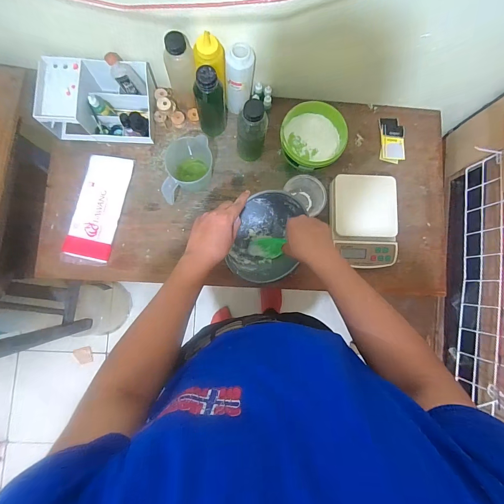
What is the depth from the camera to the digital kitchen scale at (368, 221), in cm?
72.3
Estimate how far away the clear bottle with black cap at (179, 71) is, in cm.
65.7
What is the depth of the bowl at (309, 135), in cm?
72.6
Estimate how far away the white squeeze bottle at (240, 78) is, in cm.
66.4
